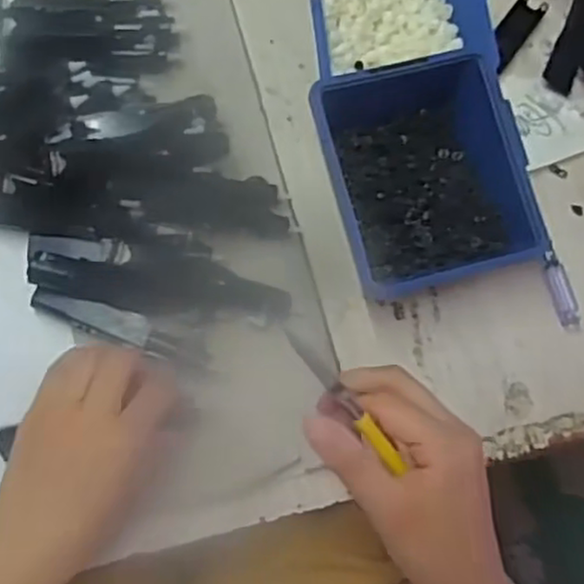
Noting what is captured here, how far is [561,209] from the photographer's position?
49.9 cm

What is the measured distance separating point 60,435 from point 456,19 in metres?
0.379

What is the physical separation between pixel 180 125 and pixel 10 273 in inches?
5.88

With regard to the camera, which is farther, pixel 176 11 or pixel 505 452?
pixel 176 11

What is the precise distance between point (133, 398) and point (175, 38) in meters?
0.274

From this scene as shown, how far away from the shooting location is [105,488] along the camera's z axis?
1.143 feet

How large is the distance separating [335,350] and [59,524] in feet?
0.648

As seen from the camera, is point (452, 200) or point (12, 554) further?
point (452, 200)

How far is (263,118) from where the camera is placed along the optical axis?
1.564ft

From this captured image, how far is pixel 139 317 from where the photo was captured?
1.403ft

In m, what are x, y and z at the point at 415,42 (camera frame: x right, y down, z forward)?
(0.086, -0.177, 0.484)

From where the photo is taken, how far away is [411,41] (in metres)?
0.485

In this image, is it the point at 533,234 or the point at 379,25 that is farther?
the point at 379,25

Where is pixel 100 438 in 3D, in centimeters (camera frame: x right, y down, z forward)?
(-10.0, 7.6, 35.2)

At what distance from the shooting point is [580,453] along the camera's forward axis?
116.2 cm

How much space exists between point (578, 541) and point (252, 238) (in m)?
0.926

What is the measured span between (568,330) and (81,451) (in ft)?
1.053

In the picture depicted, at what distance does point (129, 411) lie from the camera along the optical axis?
369mm

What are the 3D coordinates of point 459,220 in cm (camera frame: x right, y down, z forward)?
(10.7, -4.7, 45.7)

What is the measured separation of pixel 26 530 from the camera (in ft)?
1.095

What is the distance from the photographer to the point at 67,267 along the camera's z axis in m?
0.419

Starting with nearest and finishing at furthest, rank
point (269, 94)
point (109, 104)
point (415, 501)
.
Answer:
point (415, 501)
point (109, 104)
point (269, 94)

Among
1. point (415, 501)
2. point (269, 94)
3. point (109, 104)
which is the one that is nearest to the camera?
point (415, 501)
